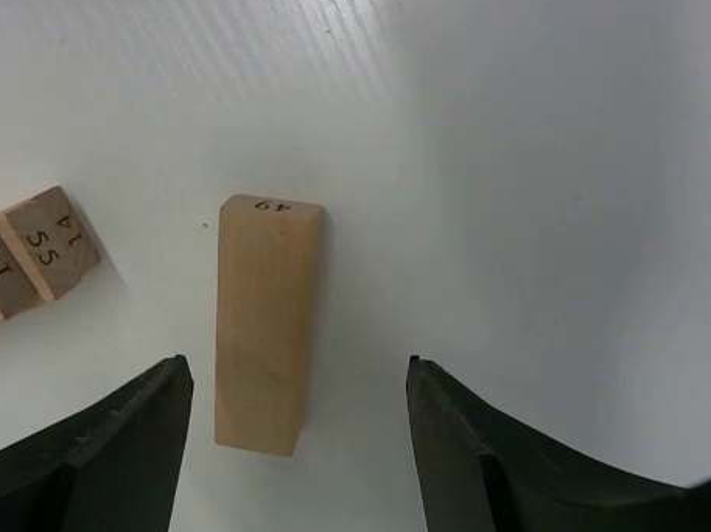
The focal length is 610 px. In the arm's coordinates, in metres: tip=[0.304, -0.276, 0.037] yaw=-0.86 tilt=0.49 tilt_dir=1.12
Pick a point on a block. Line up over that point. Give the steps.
Block: at (271, 237)
Where the gripper would land: (317, 331)
Error right in the picture ≈ -0.010 m
Error up in the picture ≈ 0.030 m
Picture right, in the arm's axes = (cos(yaw), sin(yaw)) = (cos(-0.86), sin(-0.86)) = (0.652, -0.758)
Picture up, in the arm's axes = (-sin(yaw), cos(yaw)) = (0.758, 0.652)
Move = error right · picture right + error up · picture up = -0.010 · (0.652, -0.758) + 0.030 · (0.758, 0.652) = (0.016, 0.027) m
Target = tip + move = (0.304, -0.276) + (0.016, 0.027) = (0.320, -0.249) m
Length of the move = √(0.016² + 0.027²) = 0.031 m
Lined up before moving (within 0.02 m)? 0.031 ≥ 0.02, so no
